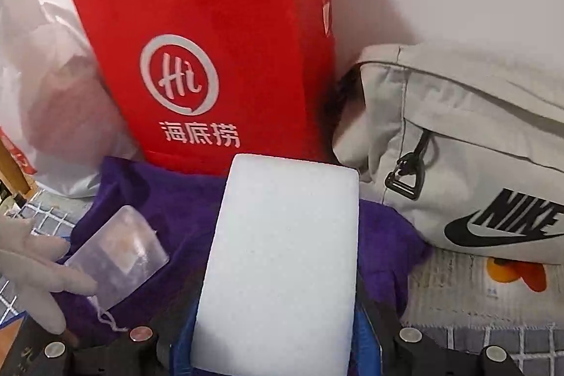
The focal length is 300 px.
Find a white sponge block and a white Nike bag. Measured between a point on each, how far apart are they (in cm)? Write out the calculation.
White sponge block: pixel (277, 302), depth ≈ 9.5 cm
White Nike bag: pixel (500, 160), depth ≈ 18.7 cm
Offset across the image ≈ 18.5 cm
Depth offset = 18.7 - 9.5 = 9.2 cm
Distance = √(offset across the image² + depth offset²) = √(18.5² + 9.2²) = 20.7 cm
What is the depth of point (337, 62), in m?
0.30
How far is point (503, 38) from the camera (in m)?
0.22
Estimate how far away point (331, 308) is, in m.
0.09
